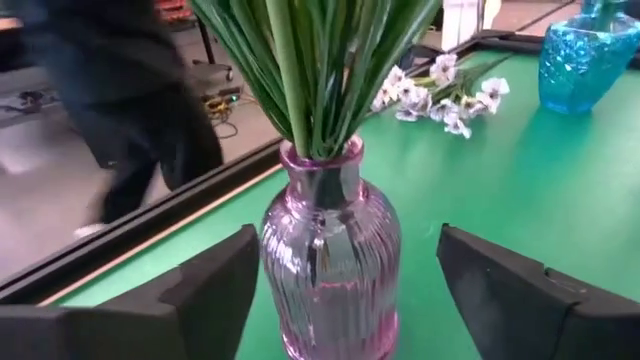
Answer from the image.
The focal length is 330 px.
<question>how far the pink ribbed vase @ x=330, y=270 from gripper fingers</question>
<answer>1.7 cm</answer>
